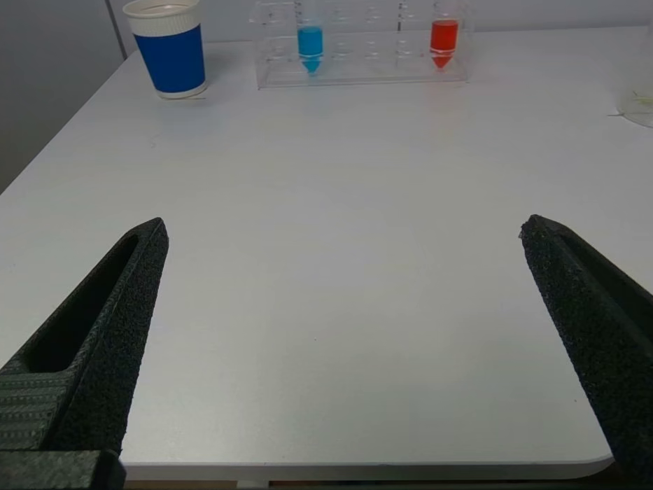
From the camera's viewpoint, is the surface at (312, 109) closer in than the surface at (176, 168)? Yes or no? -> No.
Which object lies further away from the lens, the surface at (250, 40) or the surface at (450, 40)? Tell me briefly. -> The surface at (250, 40) sits farther back.
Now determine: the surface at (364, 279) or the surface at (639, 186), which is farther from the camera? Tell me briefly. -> The more distant is the surface at (639, 186).
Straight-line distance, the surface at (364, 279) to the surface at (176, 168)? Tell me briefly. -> Around 8.2 inches, point to point.
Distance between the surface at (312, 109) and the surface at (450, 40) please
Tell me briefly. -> Looks like 6.7 inches.
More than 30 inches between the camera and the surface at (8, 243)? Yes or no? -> No.
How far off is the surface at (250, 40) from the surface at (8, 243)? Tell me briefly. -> It comes to 18.0 inches.
